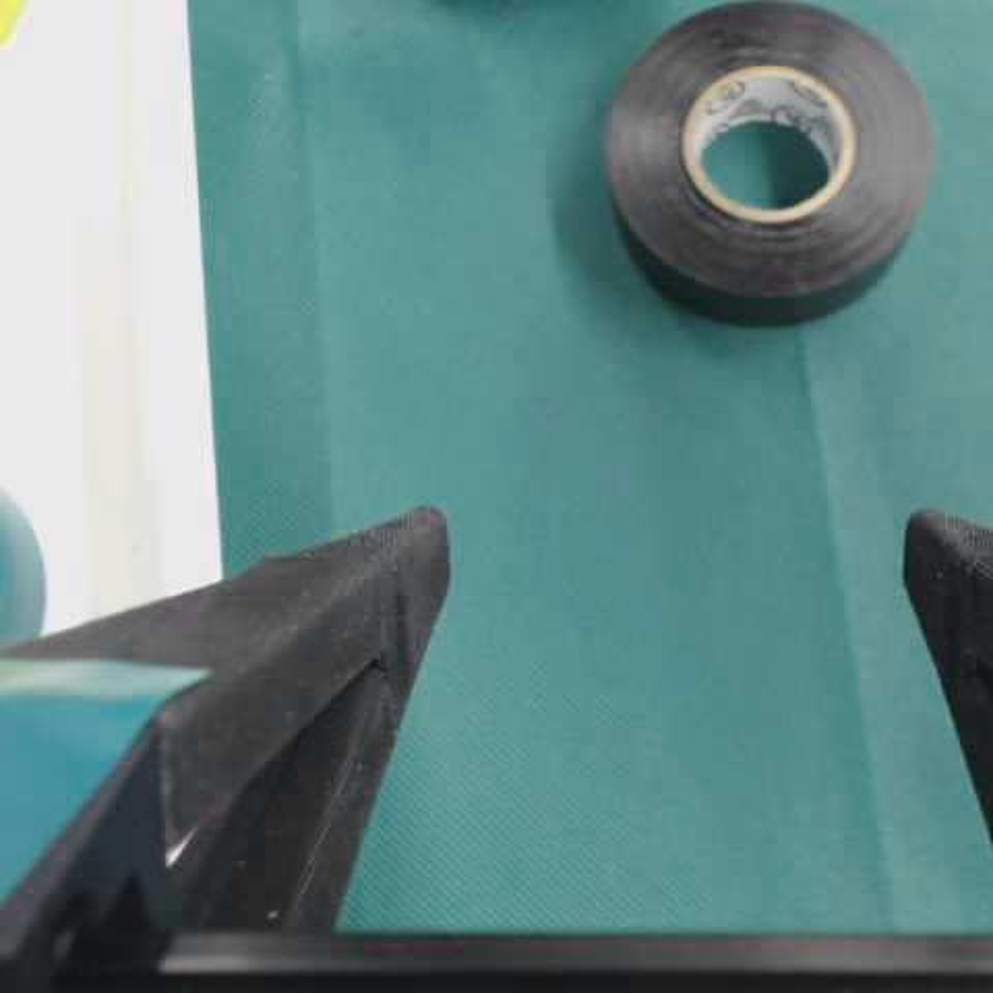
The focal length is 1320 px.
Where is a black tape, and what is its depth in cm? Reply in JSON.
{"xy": [741, 269], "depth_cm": 27.7}
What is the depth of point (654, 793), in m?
0.267
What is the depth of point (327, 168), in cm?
30.4
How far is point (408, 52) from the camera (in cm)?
31.1
